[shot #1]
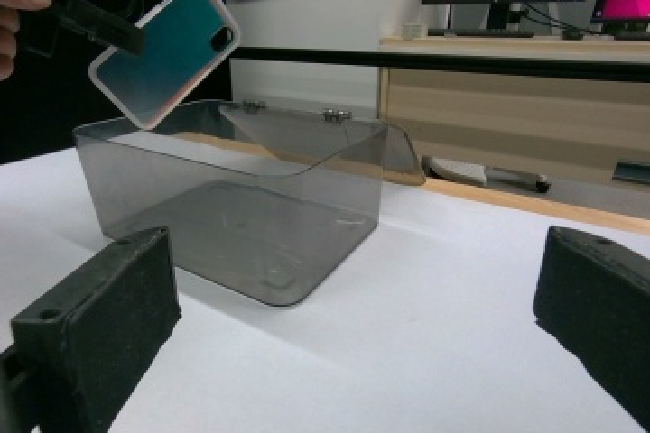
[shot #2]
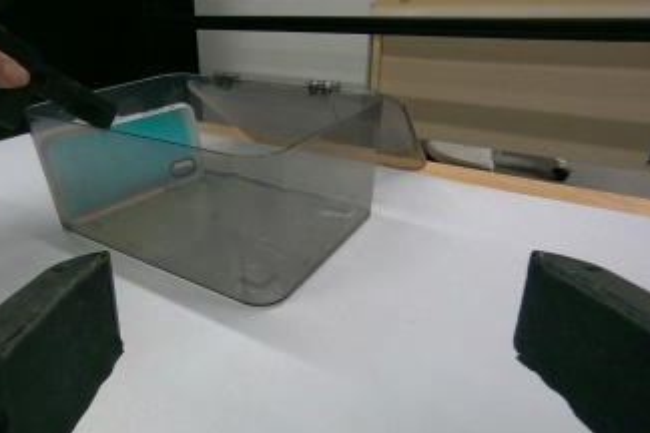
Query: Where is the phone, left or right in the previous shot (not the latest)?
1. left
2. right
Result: 1
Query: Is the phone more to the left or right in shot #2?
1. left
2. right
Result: 1
